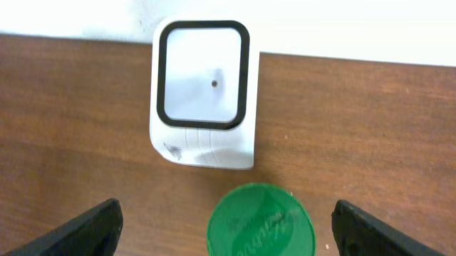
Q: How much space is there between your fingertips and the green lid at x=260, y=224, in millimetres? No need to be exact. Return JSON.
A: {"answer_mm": 54}
